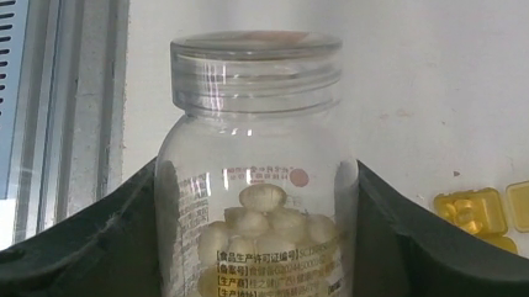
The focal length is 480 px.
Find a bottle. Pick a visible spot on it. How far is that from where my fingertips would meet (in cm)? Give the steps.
Where the fingertips would meet: at (258, 168), depth ≈ 14.9 cm
Bottle: at (257, 173), depth ≈ 10.1 cm
Ahead = object depth - fingertip depth = 10.1 - 14.9 = -4.8 cm
Right of the fingertips ≈ 0.0 cm
Down from the fingertips ≈ -0.5 cm
Total distance = √(ahead² + right² + down²) = √((-4.8)² + 0.0² + (-0.5)²) = 4.8 cm
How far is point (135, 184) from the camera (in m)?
0.118
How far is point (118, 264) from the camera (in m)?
0.089
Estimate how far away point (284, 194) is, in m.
0.101
